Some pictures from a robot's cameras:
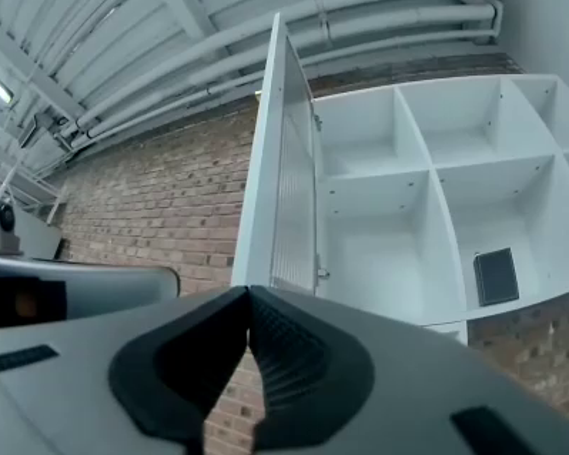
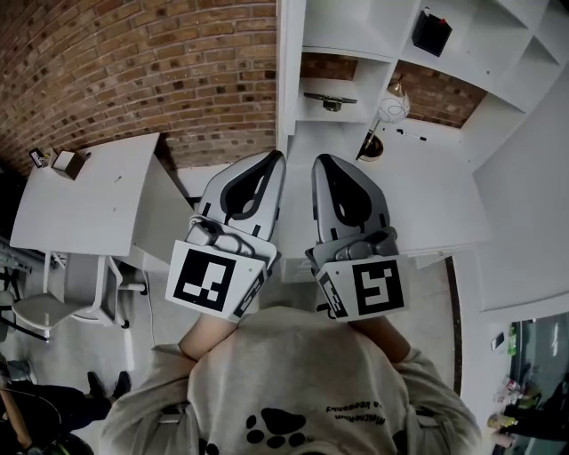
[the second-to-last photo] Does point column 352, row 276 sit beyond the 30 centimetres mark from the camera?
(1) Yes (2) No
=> 1
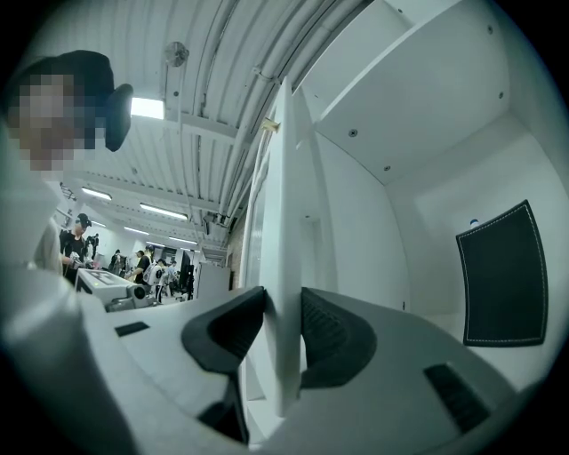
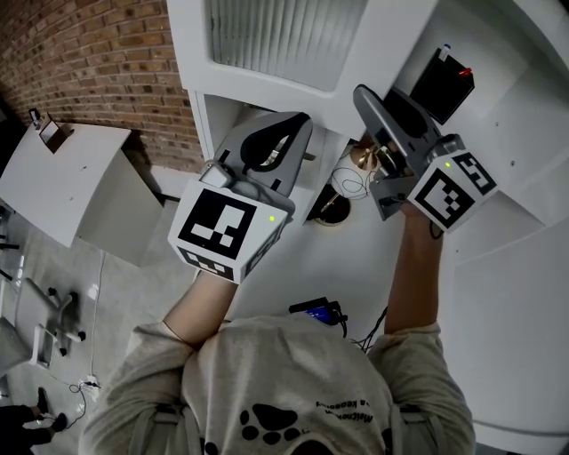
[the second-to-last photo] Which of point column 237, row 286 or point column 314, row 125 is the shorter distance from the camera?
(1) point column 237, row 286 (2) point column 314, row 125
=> 2
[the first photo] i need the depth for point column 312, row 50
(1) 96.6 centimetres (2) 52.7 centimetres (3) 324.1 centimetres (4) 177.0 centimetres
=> 1
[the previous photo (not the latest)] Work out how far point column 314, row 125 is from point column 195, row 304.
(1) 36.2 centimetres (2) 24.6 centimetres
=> 2
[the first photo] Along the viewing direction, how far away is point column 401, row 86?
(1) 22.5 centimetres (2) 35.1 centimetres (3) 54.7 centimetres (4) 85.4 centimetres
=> 3
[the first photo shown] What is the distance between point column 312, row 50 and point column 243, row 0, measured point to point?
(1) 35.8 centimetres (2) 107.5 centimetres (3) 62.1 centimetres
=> 3
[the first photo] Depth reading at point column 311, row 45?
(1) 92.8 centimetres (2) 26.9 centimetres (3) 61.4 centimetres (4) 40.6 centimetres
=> 1
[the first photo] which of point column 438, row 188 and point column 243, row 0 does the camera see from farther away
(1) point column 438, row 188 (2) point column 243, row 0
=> 2
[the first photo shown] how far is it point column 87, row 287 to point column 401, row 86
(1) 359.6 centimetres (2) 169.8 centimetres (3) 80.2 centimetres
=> 3
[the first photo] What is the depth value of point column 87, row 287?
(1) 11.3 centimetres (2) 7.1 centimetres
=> 2
